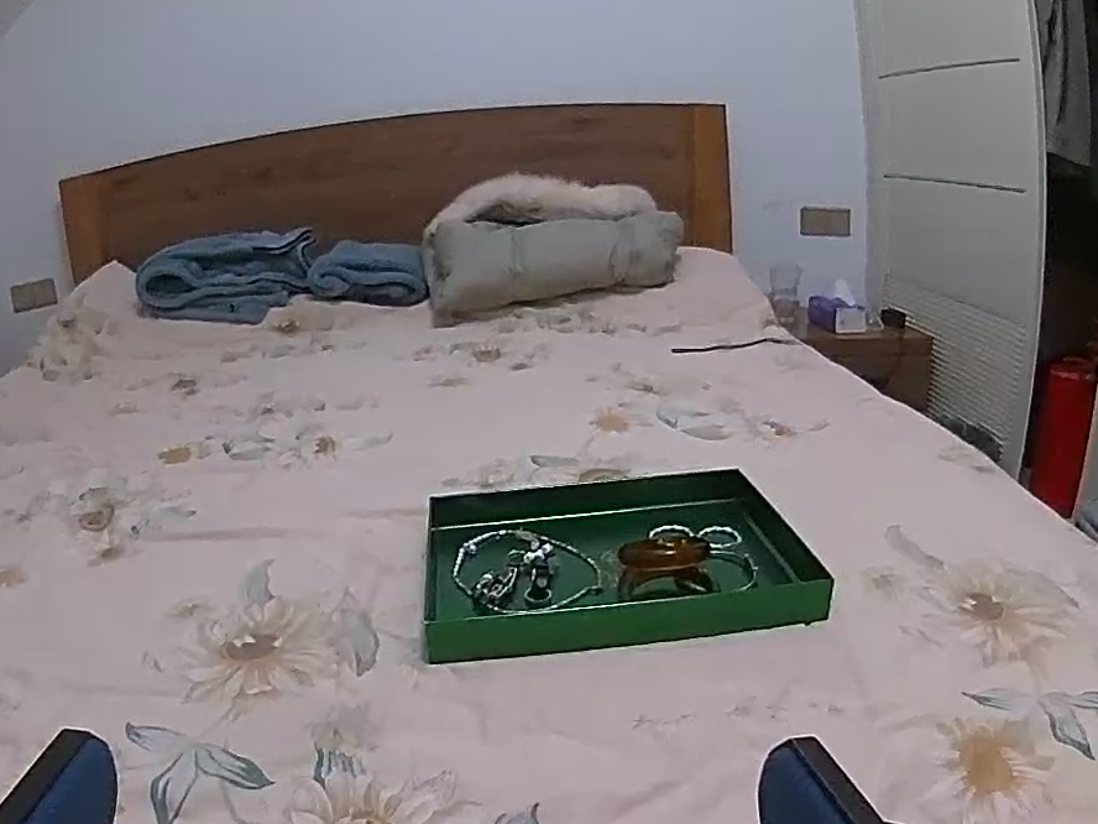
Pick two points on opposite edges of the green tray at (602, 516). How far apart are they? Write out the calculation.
Physical size ≈ 31.8 cm
Edge pixels: (425, 581), (807, 545)
Apparent size = √((807 - 425)² + (581 - 545)²) = 384 px
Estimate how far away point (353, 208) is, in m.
1.905
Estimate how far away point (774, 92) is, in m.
1.735
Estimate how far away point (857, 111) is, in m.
1.737
